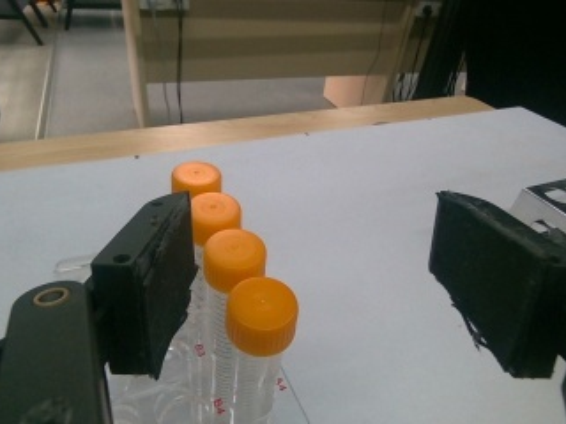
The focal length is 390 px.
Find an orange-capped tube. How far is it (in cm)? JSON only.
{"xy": [197, 175], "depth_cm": 15.6}
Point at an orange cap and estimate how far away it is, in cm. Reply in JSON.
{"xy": [262, 301], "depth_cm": 10.9}
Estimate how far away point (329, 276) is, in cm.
28.6
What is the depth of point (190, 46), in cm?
143.6
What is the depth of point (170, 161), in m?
0.39
